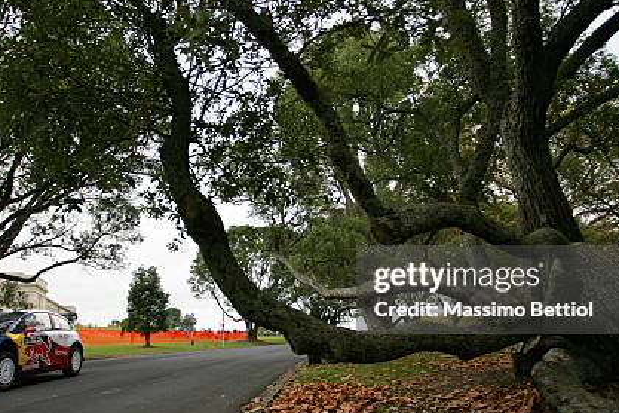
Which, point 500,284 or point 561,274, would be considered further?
point 500,284

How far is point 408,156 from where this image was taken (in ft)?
54.0

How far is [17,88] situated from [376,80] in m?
10.7

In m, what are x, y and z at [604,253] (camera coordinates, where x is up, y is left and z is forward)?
(-0.66, -4.20, 7.82)

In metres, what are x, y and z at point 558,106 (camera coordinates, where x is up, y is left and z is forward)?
(2.41, -5.94, 12.90)

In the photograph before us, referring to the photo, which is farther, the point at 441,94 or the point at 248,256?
the point at 248,256

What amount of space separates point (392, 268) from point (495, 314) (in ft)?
12.5

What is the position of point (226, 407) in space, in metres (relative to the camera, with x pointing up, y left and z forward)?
(-3.45, 1.44, 9.06)

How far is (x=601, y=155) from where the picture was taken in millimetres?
17341

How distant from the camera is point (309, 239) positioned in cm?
2403

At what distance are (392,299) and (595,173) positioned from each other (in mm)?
10580

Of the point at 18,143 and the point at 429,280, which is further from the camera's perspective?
the point at 429,280

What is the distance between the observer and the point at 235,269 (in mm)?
4909

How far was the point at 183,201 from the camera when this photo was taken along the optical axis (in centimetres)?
503

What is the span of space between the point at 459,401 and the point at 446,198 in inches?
320

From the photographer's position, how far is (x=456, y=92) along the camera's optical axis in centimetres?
1400

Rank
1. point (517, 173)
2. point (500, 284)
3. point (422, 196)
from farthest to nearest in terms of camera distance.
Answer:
1. point (422, 196)
2. point (500, 284)
3. point (517, 173)

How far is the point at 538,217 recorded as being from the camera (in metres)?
7.76

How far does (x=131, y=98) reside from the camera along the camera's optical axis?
6733mm

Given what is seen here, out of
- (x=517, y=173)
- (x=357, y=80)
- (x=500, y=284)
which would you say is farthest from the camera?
(x=357, y=80)

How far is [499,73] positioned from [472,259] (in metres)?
4.39

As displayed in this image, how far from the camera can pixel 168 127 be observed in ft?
23.7

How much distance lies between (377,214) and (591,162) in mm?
17666
